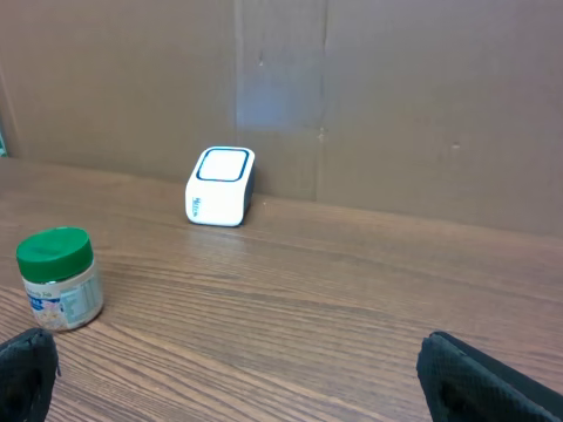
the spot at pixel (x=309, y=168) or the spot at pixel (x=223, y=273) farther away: the spot at pixel (x=309, y=168)
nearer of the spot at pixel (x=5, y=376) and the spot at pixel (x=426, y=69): the spot at pixel (x=5, y=376)
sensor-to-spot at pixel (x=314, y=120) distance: 61.3 cm
